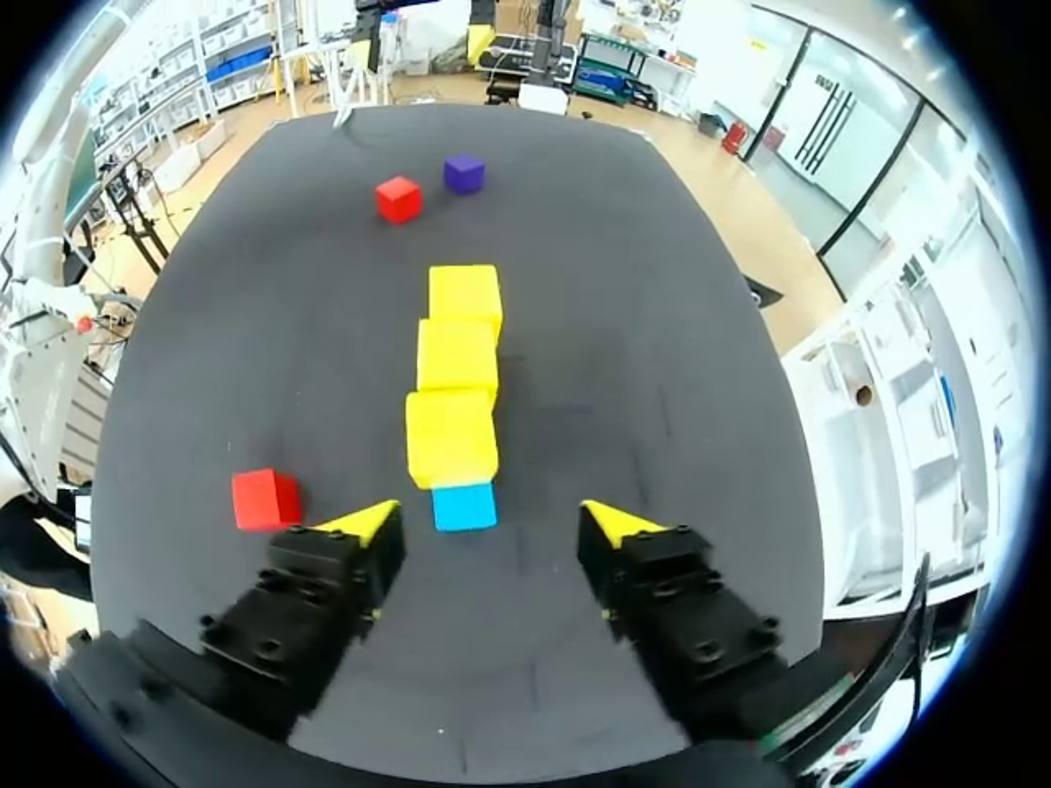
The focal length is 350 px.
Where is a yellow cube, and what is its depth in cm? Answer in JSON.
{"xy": [450, 434], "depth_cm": 11.7}
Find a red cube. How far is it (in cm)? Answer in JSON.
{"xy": [399, 197], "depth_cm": 26.0}
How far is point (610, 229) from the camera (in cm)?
30.8
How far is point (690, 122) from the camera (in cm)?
281.0
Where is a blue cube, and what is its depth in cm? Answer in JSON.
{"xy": [462, 508], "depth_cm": 15.7}
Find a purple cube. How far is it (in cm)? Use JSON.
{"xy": [465, 171], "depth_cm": 28.8}
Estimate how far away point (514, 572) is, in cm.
17.2
